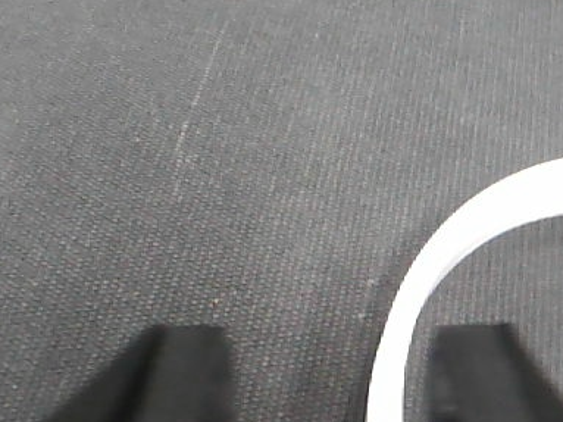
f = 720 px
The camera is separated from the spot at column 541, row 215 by 23 cm.
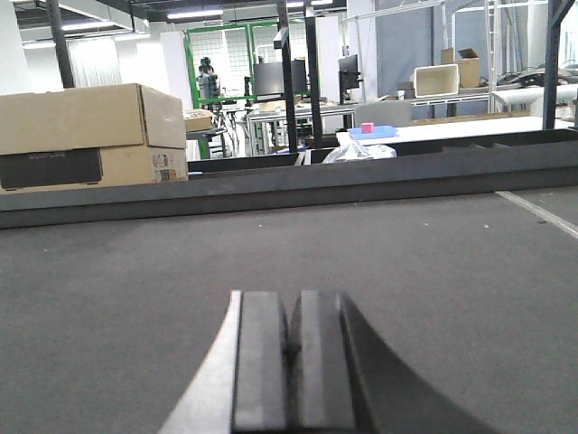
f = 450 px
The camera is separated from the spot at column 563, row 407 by 34 cm.
